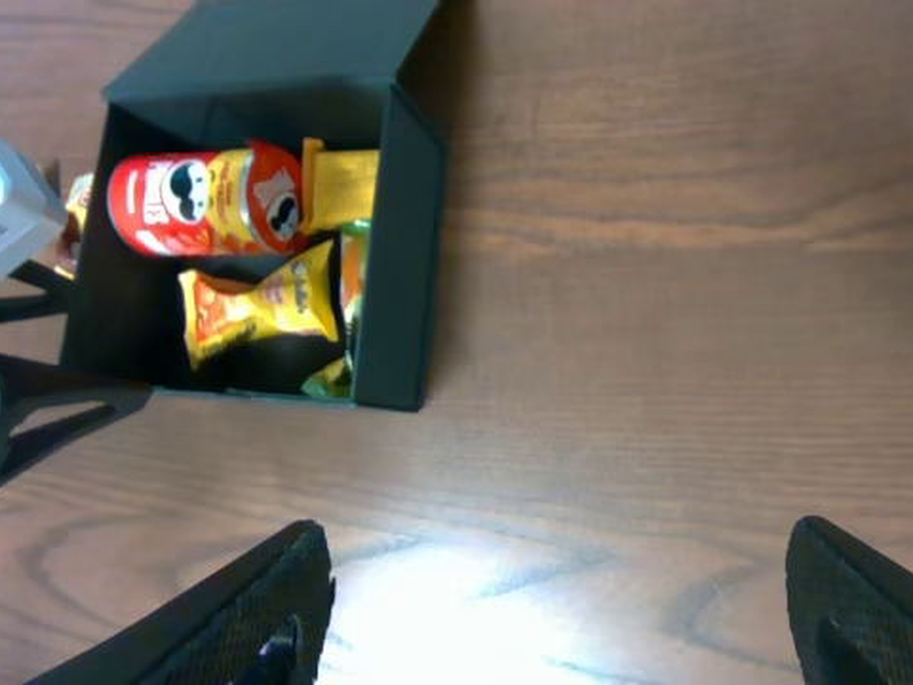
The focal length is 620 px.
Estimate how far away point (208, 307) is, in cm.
38.8
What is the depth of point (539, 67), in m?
0.416
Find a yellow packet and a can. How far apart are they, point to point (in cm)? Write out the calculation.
Yellow packet: pixel (236, 313), depth ≈ 38.1 cm
Can: pixel (198, 202), depth ≈ 36.6 cm
Gap across the image ≈ 6.7 cm
Depth gap = 38.1 − 36.6 = 1.5 cm
Straight-line distance = √(gap across the image² + depth gap²) = √(6.7² + 1.5²) = 6.9 cm
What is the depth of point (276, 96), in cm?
36.1
